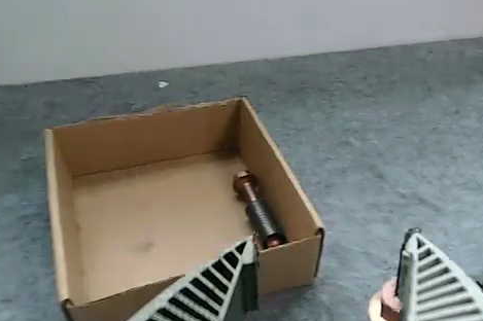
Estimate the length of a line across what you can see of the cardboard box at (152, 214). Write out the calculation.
True size ≈ 15.0 cm
Endpoints: (53, 245), (290, 172)
Apparent size = √((290 - 53)² + (245 - 172)²) = 248 px
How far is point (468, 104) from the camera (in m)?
0.490
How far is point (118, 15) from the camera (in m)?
0.446
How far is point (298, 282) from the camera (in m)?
0.309
